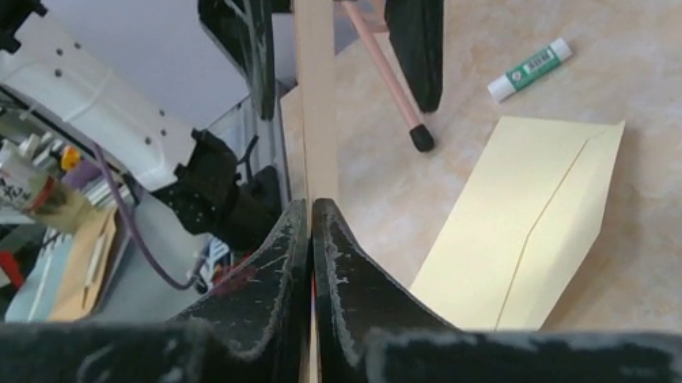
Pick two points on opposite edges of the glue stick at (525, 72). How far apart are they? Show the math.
Actual size ≈ 8.0 cm
Opposite edges: (492, 94), (568, 46)
Apparent size = sqrt((568 - 492)^2 + (94 - 46)^2) = 90 px
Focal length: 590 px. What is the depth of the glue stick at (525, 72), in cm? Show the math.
Depth = focal length * actual size / apparent size = 590 * 8.0 / 90 = 52.4 cm
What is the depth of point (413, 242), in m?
0.532
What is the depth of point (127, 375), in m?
0.032
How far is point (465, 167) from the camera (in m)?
0.546
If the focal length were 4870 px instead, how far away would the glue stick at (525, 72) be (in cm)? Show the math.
Depth = focal length * actual size / apparent size = 4870 * 8.0 / 90 = 432.9 cm
